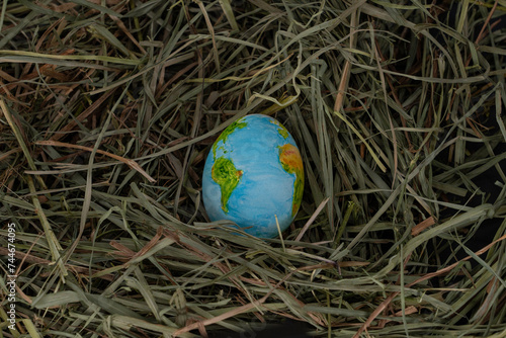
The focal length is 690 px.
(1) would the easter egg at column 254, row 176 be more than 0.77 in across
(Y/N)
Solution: Y
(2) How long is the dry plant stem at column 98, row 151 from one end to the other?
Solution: 2.2 in
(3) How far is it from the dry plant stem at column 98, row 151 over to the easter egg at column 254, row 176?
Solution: 2.9 in
